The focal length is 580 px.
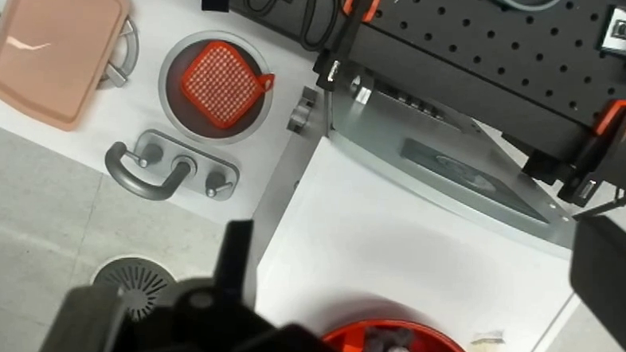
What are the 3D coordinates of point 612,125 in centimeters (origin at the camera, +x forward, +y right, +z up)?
(55.5, 28.4, 4.8)

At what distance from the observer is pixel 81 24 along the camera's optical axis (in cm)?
80.0

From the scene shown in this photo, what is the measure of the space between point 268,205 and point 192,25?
29.9 cm

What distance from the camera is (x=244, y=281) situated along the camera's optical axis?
0.415 feet

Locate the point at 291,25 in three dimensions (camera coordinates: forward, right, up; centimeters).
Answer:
(56.3, -2.1, 14.5)

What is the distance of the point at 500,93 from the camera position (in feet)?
1.852

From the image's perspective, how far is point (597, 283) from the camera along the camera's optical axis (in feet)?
0.485

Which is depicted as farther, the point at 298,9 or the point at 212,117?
the point at 212,117

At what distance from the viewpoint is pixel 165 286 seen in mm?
1477

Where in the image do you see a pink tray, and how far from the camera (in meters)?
(58, 39), 0.808 meters

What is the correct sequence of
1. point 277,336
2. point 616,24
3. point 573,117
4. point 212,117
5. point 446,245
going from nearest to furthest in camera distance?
point 277,336, point 446,245, point 616,24, point 573,117, point 212,117

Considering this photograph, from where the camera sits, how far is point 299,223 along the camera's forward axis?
1.578 ft

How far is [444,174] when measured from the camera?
472mm

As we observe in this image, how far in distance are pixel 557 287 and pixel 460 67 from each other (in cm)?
21.8

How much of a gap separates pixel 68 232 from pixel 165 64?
0.796 m

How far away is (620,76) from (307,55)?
410 millimetres

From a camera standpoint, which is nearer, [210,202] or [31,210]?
[210,202]

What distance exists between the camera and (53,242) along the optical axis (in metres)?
1.466
